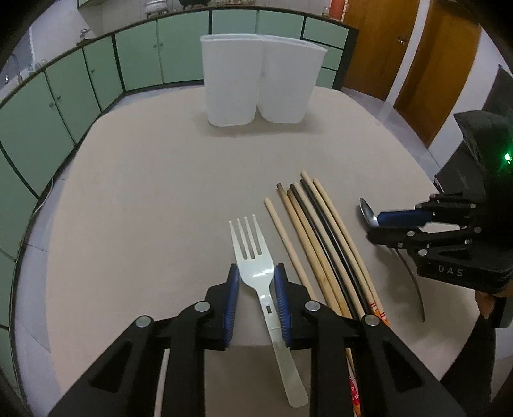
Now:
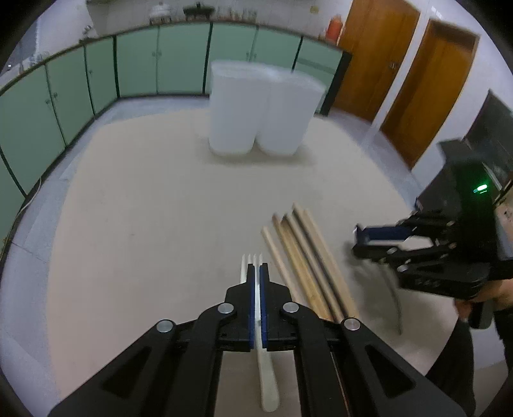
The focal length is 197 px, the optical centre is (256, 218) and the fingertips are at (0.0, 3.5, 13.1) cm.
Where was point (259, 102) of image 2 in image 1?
[255, 65]
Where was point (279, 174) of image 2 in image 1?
[285, 142]
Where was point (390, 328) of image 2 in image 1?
[414, 314]
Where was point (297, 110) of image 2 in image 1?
[298, 73]
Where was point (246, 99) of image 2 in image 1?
[240, 63]
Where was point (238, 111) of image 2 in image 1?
[233, 76]
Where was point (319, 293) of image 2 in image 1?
[334, 274]
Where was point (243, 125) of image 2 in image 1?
[240, 92]
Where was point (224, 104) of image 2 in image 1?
[216, 71]
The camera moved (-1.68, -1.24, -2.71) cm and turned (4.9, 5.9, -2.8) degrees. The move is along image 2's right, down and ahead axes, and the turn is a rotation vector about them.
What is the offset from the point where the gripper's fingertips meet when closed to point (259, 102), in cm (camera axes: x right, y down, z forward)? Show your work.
Same point in image 1: (255, 65)
Lens distortion: large, but it mostly cancels out here
Corrected for the turn = (255, 65) rotated by (-4.9, -5.9, 2.8) degrees = (242, 90)
Parallax in x = 242 - 259 = -17 px
Pixels from centre = 242 - 256 = -14 px
Depth = (focal length * move right - pixels from centre * move ahead) / parallax = (197 * (-1.68) - (-14) * (-2.71)) / (-17) = (-330.96 - 37.94) / (-17) = -368.9 / (-17) = 21.7 cm
Right of the camera ~ 0.4 cm
Down from the camera ~ -14.5 cm
Offset = (right, down, depth) - fingertips = (0.4, -14.5, 21.7) - (0.0, 3.5, 13.1) = (0.4, -18.0, 8.6) cm
Between the fingers? no
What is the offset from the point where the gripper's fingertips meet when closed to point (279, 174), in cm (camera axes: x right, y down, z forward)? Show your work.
Same point in image 1: (285, 142)
Lens distortion: too large to triangulate
Estimated depth ~ 27.7 cm
Right of the camera = (x - centre x) * depth / focal length = (279 - 256) * 27.7 / 197 = 3.2 cm
Down from the camera = (y - centre y) * depth / focal length = (174 - 218) * 27.7 / 197 = -6.2 cm
Offset = (right, down, depth) - fingertips = (3.2, -6.2, 27.7) - (0.0, 3.5, 13.1) = (3.2, -9.7, 14.6) cm
Between the fingers? no
